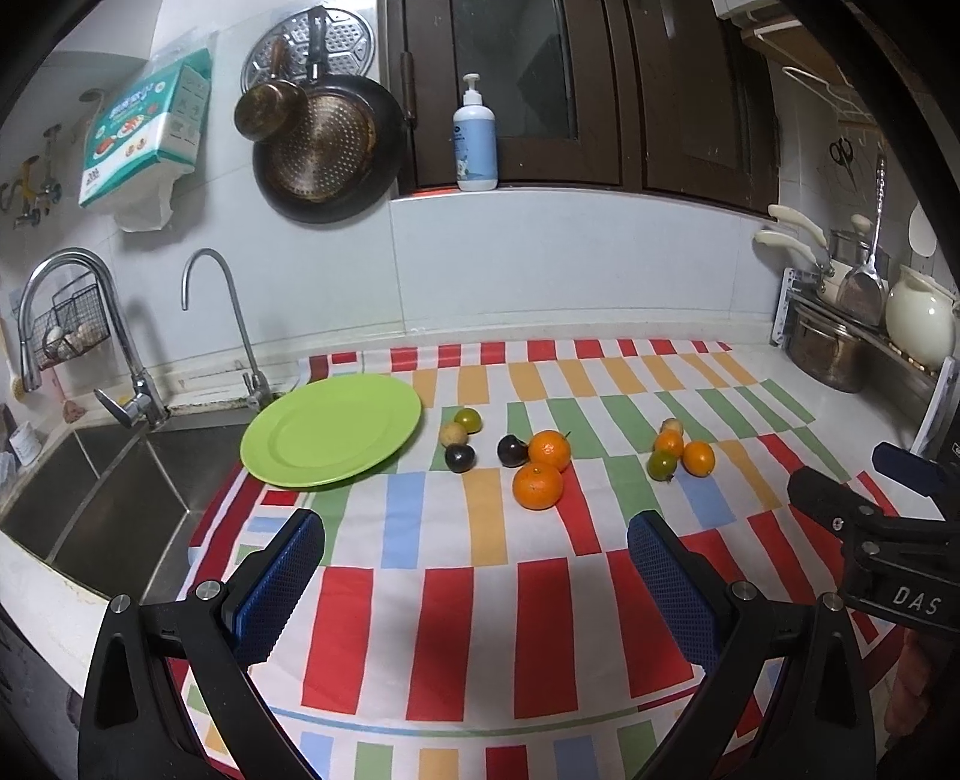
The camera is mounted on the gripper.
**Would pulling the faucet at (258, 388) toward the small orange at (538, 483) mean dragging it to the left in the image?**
no

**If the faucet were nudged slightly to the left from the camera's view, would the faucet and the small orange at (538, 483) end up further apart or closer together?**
further apart

